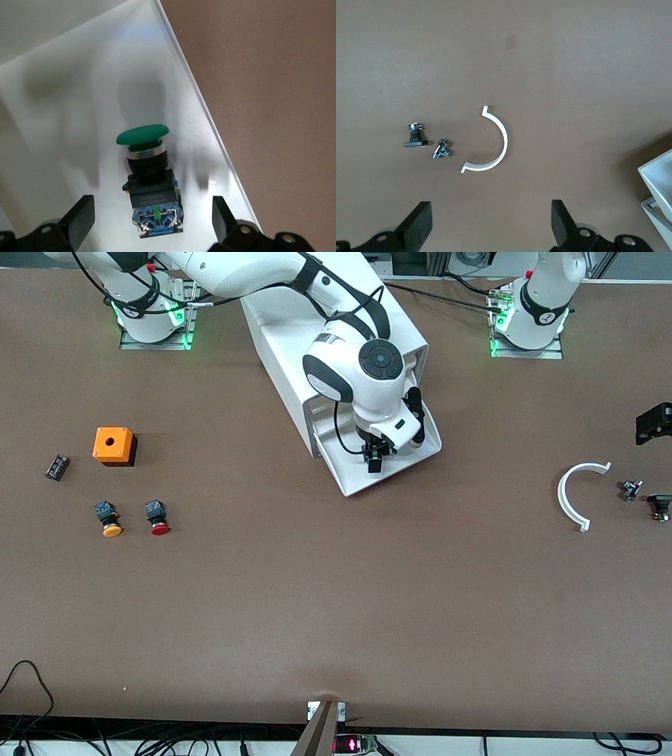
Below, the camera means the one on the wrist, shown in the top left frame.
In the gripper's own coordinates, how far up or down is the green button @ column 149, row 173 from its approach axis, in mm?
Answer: up 29 mm
